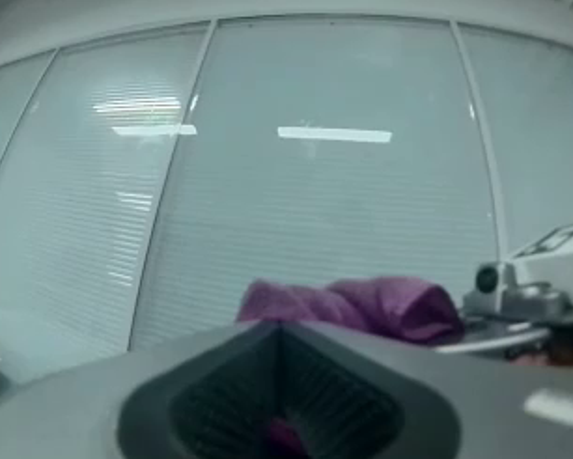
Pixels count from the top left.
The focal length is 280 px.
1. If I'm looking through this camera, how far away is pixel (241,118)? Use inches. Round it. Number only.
39
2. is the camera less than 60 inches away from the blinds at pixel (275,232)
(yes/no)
Yes.
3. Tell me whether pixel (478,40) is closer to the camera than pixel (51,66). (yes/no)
Yes.
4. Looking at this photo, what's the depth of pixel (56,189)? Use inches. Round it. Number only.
40
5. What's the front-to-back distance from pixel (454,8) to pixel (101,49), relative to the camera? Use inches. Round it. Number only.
9
